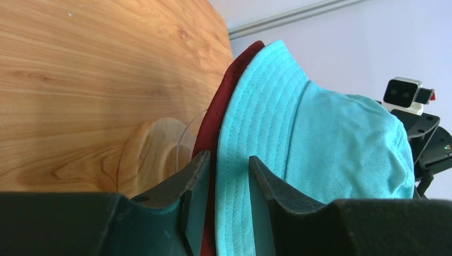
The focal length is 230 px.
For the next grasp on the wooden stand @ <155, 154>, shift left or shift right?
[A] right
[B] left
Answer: B
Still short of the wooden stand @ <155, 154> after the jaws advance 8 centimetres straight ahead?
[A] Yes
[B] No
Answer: B
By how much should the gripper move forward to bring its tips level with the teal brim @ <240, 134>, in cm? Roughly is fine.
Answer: 2 centimetres.
